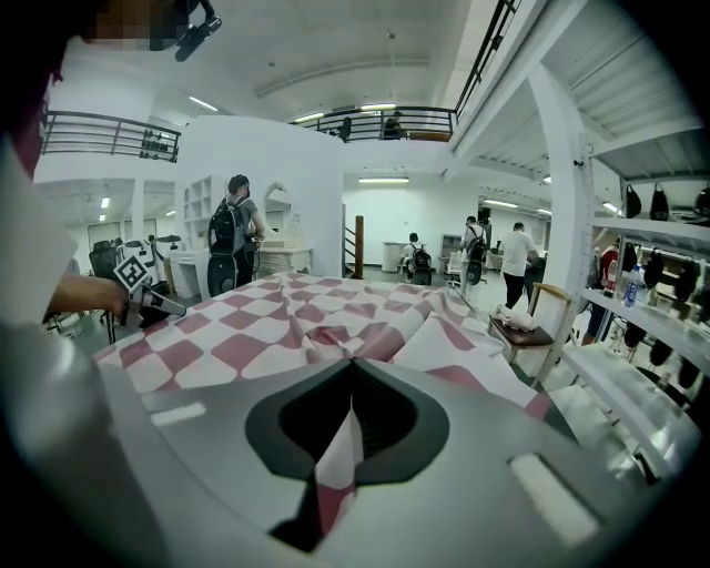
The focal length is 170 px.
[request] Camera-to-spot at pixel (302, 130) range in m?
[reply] About 1.61 metres.
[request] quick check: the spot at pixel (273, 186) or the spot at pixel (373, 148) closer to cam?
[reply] The spot at pixel (273, 186).
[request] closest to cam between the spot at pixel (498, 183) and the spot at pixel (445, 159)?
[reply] The spot at pixel (445, 159).
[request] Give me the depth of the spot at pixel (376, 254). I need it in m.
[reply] About 4.46 metres.
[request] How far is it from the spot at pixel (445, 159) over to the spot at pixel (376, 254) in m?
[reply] About 2.74 metres.
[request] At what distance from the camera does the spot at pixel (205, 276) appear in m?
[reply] About 1.92 metres.
